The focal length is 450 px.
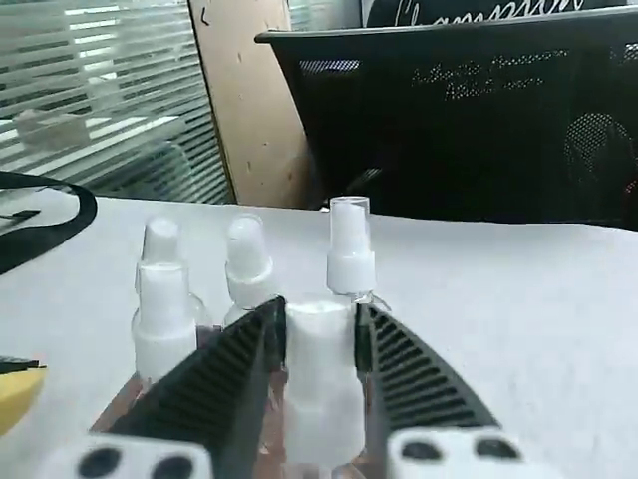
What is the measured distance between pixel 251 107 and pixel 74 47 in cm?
46.4

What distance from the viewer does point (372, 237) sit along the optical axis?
1.534 feet

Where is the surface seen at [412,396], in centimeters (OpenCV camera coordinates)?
(1.6, 3.1, 8.9)

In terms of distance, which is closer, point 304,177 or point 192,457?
point 192,457

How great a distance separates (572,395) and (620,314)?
0.091m

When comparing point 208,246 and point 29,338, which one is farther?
point 208,246

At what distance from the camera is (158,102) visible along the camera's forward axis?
3.279 feet

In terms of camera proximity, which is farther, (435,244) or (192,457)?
(435,244)

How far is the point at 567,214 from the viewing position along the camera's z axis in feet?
1.835

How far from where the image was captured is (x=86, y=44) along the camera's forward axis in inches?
33.02

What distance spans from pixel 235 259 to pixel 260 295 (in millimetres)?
23

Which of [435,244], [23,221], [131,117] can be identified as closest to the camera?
[435,244]

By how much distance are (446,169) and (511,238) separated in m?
0.179

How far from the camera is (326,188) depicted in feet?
2.306

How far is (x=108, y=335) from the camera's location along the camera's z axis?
380 mm

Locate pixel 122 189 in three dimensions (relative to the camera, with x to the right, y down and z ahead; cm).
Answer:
(-43.9, -10.7, 95.6)

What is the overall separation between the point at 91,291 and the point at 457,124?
1.432 ft

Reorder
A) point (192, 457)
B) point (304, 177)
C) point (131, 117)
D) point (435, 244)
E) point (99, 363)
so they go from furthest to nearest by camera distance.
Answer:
point (304, 177) > point (131, 117) > point (435, 244) > point (99, 363) > point (192, 457)

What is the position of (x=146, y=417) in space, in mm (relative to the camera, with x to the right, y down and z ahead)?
(-34, 33, 83)

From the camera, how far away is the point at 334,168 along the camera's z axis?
66.4 cm

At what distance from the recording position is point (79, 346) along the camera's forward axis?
37.3cm

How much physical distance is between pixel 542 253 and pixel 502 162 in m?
0.178

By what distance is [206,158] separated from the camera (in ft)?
3.764
